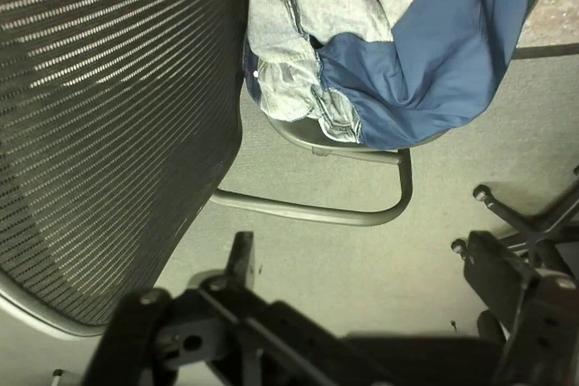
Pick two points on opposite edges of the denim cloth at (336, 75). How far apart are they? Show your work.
Physical size ≈ 40.4 cm
Edge pixels: (245, 75), (504, 75)
Size in the image = 504 - 245 = 259 px
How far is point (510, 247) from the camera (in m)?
1.621
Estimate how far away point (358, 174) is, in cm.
148.2
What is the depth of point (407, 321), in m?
2.304
